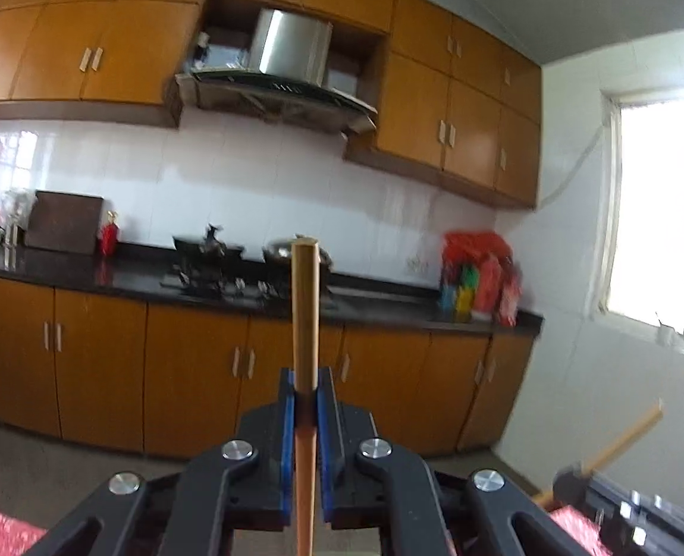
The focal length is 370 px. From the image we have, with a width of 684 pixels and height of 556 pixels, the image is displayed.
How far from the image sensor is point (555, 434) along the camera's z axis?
157.6cm

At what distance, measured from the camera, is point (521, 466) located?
171.6 centimetres

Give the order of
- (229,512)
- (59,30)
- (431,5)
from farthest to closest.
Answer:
(431,5)
(59,30)
(229,512)

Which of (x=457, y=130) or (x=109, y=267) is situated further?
(x=457, y=130)

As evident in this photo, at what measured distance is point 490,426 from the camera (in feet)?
6.085

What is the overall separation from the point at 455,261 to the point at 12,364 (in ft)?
7.588

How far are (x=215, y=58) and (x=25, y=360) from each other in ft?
5.560

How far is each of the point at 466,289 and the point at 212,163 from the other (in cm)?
155.2

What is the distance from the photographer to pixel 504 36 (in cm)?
179.5

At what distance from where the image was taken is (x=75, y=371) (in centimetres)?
109.5

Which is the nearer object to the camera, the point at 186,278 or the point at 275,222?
the point at 186,278

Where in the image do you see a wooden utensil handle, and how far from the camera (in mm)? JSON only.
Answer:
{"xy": [305, 318], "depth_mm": 97}

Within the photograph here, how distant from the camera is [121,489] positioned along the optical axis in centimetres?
5.6

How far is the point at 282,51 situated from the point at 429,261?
1437 millimetres

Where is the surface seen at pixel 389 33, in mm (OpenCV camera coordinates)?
(264, -1210, 1513)

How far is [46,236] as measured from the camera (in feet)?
4.492

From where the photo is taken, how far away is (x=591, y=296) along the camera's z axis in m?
1.562

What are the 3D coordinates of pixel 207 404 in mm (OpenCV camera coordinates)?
(-521, 498, 1302)
